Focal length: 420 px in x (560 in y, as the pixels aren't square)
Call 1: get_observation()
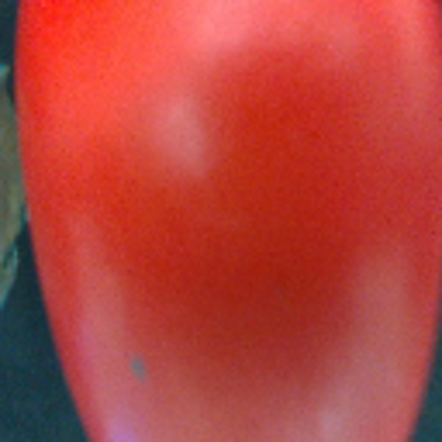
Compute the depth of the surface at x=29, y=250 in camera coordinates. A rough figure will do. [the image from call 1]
97 mm
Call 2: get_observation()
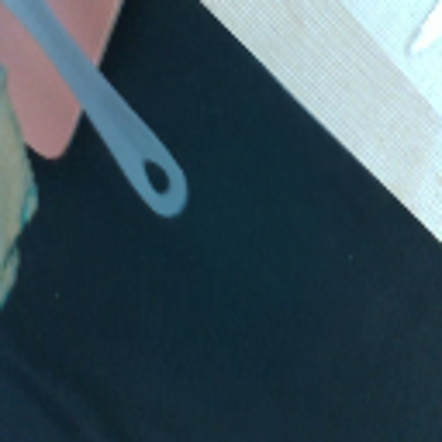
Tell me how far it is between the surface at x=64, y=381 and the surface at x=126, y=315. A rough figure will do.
62 mm
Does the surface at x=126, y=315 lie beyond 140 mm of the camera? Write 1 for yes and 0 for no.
1
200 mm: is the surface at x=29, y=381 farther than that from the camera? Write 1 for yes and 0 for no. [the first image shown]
0
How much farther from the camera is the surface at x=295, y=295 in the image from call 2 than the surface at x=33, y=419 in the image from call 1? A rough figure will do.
182 mm
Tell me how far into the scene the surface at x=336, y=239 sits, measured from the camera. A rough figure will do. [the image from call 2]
289 mm
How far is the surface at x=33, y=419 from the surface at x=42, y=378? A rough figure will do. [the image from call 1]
13 mm
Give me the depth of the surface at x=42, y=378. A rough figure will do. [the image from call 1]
114 mm
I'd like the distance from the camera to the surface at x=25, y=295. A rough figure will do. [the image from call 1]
102 mm
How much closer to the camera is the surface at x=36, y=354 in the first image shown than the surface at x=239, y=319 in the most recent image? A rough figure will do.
195 mm
